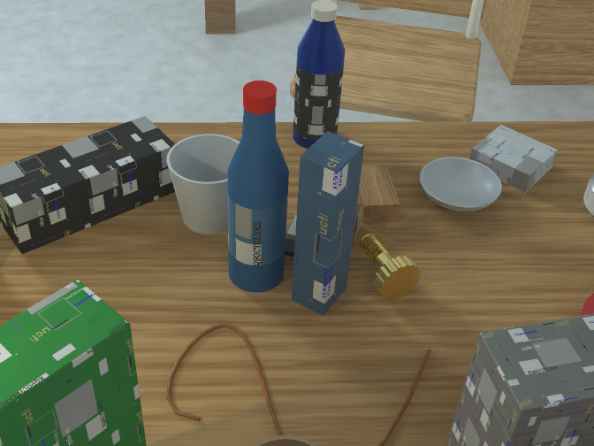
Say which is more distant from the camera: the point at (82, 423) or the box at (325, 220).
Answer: The box at (325, 220)
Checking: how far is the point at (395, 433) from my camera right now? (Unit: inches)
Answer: 28.6 inches
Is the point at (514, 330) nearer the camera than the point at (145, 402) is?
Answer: Yes
